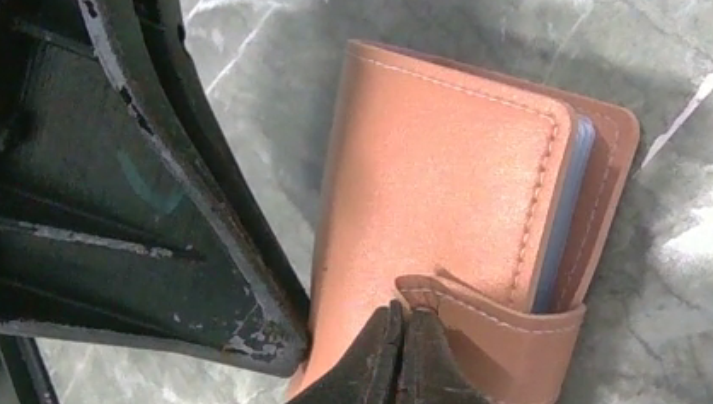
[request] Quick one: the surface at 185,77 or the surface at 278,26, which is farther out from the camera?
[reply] the surface at 278,26
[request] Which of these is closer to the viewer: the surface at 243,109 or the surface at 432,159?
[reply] the surface at 432,159
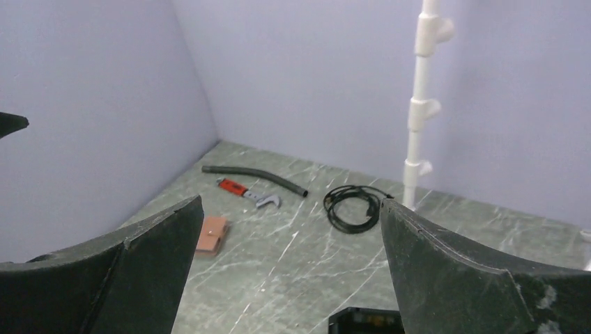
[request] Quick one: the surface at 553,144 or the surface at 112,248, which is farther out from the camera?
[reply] the surface at 553,144
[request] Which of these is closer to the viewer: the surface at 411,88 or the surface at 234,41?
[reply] the surface at 411,88
